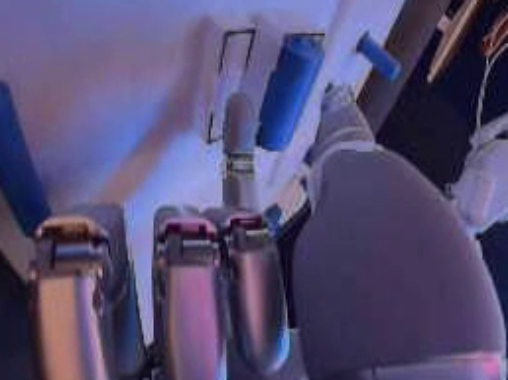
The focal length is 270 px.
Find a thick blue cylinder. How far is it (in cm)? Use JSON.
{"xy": [302, 58], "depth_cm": 13.4}
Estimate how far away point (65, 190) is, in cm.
9.6
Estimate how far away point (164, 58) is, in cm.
10.5
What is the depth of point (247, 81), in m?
0.14
